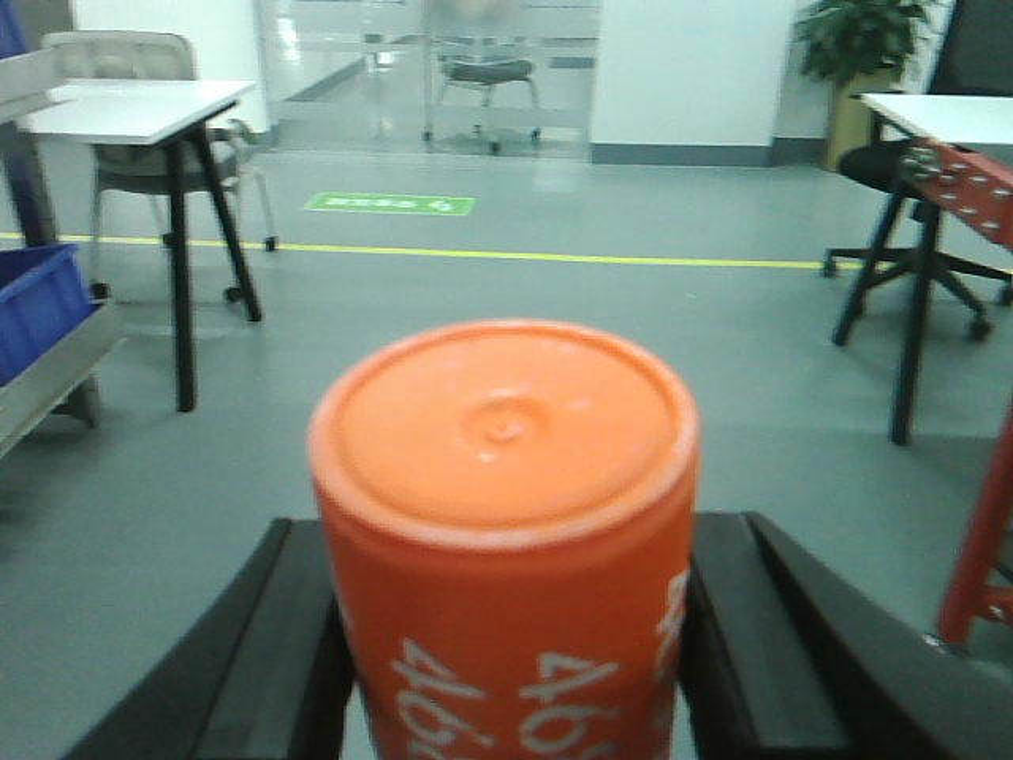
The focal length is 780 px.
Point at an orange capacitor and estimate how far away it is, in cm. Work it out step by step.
Location: (502, 459)
Endpoints: (326, 539), (690, 539)
Size in the image = 690 - 326 = 364 px
Real size ≈ 3.7 cm
Depth = focal length · real size / size in the image = 780 · 3.7 / 364 = 7.9 cm
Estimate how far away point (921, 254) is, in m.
1.953
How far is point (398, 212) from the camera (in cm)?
357.9
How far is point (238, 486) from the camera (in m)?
1.820
